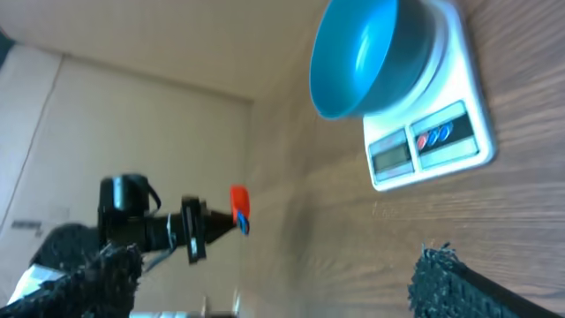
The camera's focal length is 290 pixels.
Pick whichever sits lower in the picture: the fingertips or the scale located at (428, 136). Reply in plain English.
In the picture, the fingertips appear lower than the scale located at (428, 136).

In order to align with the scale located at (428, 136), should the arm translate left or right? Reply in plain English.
My answer: right.

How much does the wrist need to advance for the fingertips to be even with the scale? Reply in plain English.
213mm or so.

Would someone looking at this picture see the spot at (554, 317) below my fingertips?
Yes.

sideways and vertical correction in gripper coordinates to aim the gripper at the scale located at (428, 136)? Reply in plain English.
It's 155mm to the right and 34mm down in the gripper's frame.

